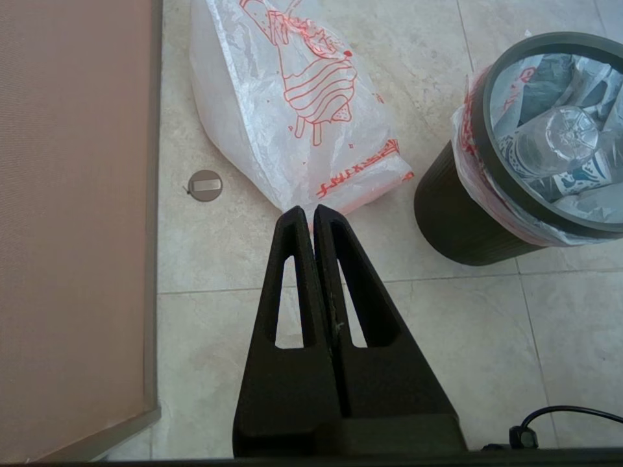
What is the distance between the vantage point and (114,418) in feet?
1.506

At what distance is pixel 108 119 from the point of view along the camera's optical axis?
1.673 feet

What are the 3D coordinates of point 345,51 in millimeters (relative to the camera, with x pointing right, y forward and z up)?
(57, 733, 313)

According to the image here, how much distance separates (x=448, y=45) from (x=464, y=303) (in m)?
0.548

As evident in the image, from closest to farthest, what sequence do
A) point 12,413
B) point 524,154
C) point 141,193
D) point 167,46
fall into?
point 12,413 → point 524,154 → point 141,193 → point 167,46

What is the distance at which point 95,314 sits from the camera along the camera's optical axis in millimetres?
430

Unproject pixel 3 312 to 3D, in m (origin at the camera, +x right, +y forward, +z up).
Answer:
(-0.235, 0.298, -0.060)

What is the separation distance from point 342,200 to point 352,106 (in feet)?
0.510

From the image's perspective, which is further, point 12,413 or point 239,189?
point 239,189

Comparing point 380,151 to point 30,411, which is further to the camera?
point 380,151

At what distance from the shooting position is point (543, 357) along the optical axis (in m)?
0.708

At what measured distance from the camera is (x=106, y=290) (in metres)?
0.461

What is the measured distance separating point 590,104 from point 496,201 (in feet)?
0.715

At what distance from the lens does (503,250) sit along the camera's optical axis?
623mm

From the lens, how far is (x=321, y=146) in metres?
0.679

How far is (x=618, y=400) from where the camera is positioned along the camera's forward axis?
0.703 metres

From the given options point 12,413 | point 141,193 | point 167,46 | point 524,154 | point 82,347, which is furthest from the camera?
point 167,46

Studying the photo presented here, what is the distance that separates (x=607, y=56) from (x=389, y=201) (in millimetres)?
351

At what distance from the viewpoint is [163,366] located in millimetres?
606

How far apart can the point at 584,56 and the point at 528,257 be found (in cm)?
33.9

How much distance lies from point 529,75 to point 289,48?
35.8 centimetres

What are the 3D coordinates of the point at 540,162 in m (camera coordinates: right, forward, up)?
(0.245, 0.473, 0.076)
